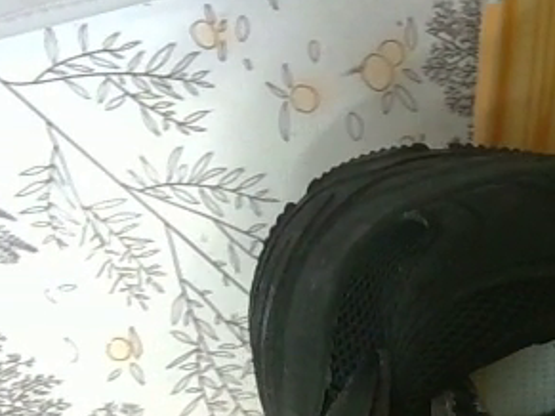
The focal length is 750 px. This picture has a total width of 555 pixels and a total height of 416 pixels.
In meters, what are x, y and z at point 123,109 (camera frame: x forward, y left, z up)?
(0.231, 0.043, 0.028)

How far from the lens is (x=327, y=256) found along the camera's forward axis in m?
0.164

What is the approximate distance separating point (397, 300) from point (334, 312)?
1.9 centimetres

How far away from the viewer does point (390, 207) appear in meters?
0.160

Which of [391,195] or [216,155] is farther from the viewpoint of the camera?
[216,155]

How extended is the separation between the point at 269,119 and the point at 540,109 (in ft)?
0.271

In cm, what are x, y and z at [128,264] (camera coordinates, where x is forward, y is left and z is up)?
(23.8, 4.4, -1.8)

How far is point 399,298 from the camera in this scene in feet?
0.449

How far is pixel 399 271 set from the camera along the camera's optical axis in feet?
0.466

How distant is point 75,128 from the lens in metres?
0.231

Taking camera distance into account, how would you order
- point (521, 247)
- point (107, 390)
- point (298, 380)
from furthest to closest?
1. point (107, 390)
2. point (298, 380)
3. point (521, 247)

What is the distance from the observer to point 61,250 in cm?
23.6

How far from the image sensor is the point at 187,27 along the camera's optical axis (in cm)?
22.8

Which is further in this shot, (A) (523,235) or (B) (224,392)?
(B) (224,392)

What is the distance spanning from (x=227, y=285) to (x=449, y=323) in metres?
0.124

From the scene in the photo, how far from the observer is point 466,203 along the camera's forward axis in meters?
0.144

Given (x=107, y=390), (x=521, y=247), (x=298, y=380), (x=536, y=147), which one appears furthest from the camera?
(x=107, y=390)

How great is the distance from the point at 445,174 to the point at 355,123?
75mm

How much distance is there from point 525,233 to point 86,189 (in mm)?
143

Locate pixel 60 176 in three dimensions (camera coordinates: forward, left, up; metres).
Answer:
(0.233, 0.062, 0.009)

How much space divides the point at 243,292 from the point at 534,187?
0.398 ft

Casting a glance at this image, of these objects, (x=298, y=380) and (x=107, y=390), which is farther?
(x=107, y=390)

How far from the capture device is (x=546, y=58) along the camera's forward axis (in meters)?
0.219
